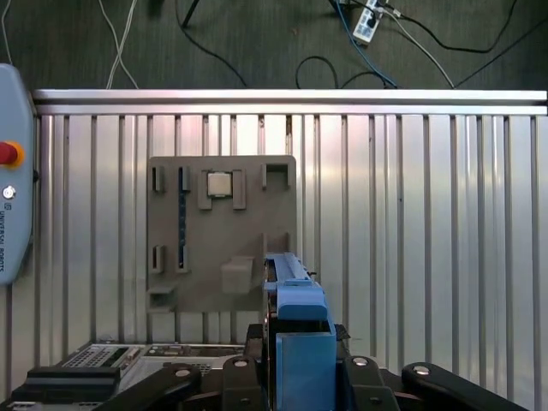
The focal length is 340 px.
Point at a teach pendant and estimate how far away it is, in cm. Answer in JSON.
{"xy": [13, 215], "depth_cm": 44.6}
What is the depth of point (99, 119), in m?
0.486
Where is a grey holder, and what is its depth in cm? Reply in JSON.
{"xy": [193, 292], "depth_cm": 47.4}
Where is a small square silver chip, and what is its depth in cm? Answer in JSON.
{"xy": [220, 183], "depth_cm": 46.9}
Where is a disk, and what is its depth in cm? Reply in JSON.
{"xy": [299, 300], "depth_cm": 12.7}
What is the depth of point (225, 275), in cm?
33.8
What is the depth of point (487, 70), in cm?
135.6
